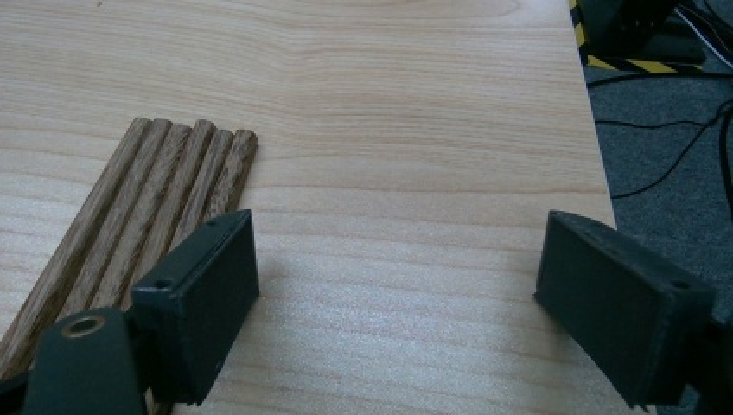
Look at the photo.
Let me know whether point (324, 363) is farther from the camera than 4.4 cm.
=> yes
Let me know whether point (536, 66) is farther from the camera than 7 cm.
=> yes
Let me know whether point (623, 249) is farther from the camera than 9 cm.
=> no
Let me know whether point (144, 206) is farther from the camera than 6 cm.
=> yes
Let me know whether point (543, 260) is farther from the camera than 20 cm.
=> no
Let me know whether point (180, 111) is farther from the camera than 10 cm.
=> yes
